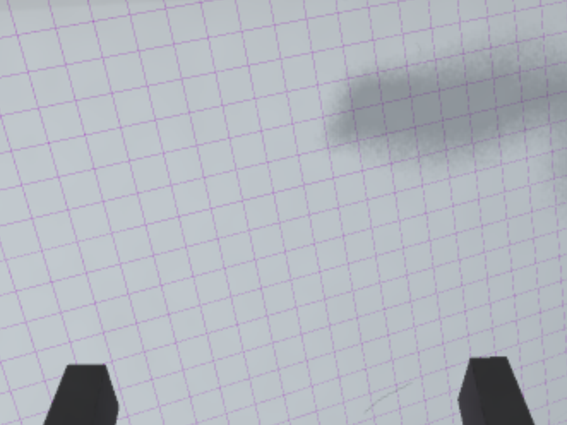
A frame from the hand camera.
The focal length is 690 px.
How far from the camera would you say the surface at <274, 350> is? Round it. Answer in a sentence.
That's 23 centimeters.
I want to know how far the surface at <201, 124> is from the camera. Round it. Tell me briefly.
About 20 centimeters.
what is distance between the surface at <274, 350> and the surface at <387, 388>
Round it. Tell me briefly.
Around 4 centimeters.
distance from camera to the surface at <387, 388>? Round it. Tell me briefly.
24 centimeters, roughly.
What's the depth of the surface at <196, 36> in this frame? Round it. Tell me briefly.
About 19 centimeters from the camera.
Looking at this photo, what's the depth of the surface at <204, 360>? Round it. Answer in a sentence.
It's 22 centimeters away.
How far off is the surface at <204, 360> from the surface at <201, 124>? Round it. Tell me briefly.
About 7 centimeters apart.
